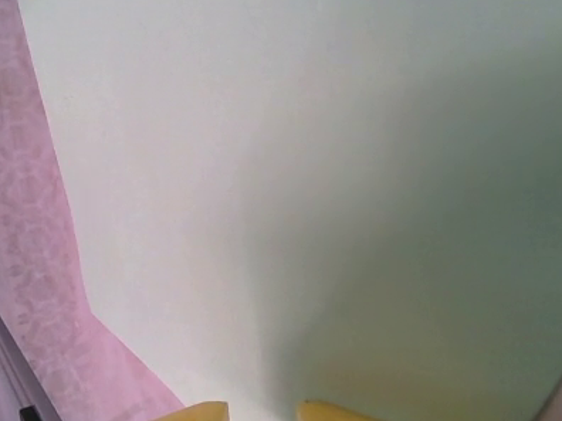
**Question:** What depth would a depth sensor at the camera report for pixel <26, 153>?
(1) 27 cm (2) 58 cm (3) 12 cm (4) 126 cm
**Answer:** (1)

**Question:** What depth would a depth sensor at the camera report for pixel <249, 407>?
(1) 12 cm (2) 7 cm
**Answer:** (1)

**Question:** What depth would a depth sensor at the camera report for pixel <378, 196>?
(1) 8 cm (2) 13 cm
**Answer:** (1)

